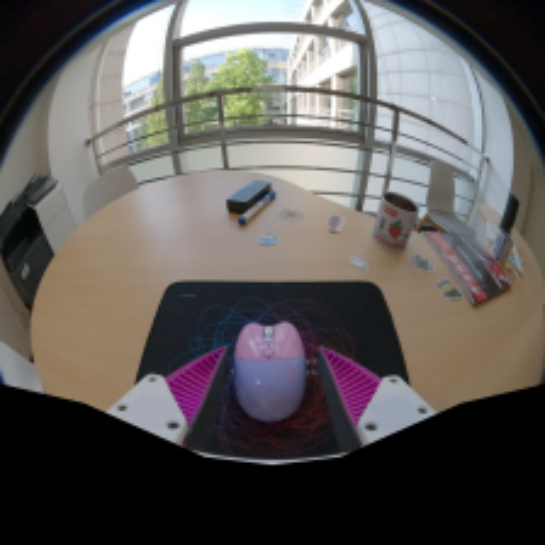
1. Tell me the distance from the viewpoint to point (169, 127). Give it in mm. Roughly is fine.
1228
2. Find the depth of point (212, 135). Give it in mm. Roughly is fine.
1355
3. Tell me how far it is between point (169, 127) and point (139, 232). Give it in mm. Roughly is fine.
1432
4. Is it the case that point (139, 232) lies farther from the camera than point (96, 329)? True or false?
true
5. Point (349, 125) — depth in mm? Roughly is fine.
1276
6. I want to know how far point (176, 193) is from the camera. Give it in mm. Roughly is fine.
547
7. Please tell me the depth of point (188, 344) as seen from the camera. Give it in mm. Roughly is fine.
217
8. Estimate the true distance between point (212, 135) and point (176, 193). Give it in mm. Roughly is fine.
1175
